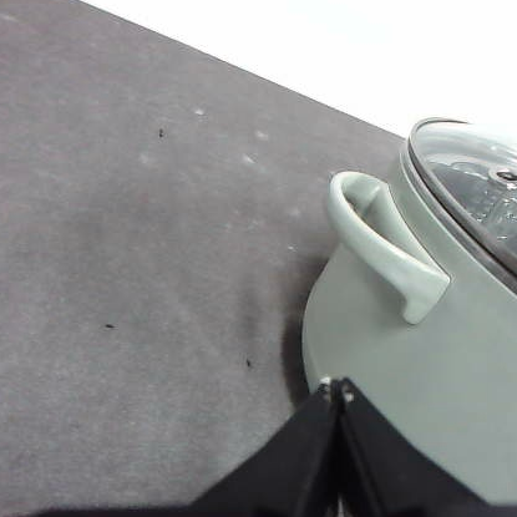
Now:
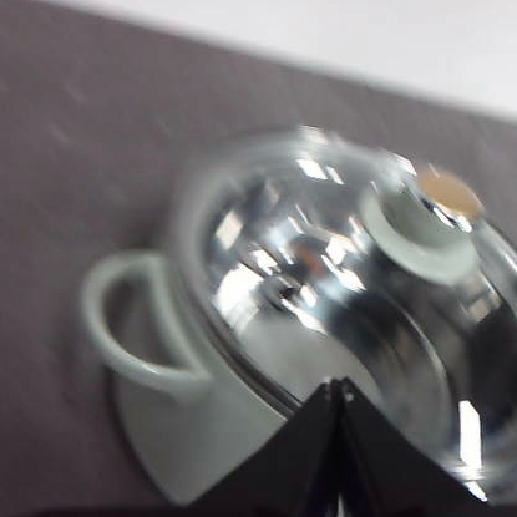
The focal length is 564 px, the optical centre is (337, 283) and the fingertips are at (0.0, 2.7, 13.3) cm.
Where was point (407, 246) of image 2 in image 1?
out of view
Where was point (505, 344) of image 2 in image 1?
out of view
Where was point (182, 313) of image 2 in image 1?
[413, 212]
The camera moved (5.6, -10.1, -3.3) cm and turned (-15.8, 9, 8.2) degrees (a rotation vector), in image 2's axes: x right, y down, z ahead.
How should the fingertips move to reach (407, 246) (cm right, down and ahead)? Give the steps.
Match in image 1: out of view, so can't triangulate
Estimated depth ≈ 27.7 cm
Right of the camera = (x - centre x) * depth / focal length = (407 - 337) * 27.7 / 564 = 3.4 cm
Down from the camera = (y - centre y) * depth / focal length = (246 - 283) * 27.7 / 564 = -1.8 cm
Offset = (right, down, depth) - fingertips = (3.4, -1.8, 27.7) - (0.0, 2.7, 13.3) = (3.4, -4.5, 14.4) cm
Between the fingers? no
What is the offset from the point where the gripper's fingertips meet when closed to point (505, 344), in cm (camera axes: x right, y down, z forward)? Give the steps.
Match in image 1: out of view, so can't triangulate
Estimated depth ≈ 36.6 cm
Right of the camera = (x - centre x) * depth / focal length = (505 - 337) * 36.6 / 564 = 10.9 cm
Down from the camera = (y - centre y) * depth / focal length = (344 - 283) * 36.6 / 564 = 4.0 cm
Offset = (right, down, depth) - fingertips = (10.9, 4.0, 36.6) - (0.0, 2.7, 13.3) = (10.9, 1.3, 23.3) cm
Between the fingers? no
